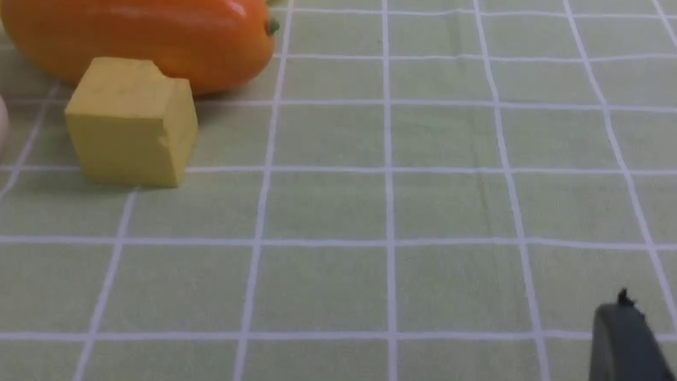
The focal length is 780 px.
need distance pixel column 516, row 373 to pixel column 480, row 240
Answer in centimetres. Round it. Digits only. 6
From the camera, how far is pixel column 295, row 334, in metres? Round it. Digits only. 0.26
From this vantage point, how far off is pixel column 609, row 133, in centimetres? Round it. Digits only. 33
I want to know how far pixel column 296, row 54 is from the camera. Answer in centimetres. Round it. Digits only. 37
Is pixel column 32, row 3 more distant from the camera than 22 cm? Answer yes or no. yes
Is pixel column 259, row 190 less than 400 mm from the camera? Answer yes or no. yes
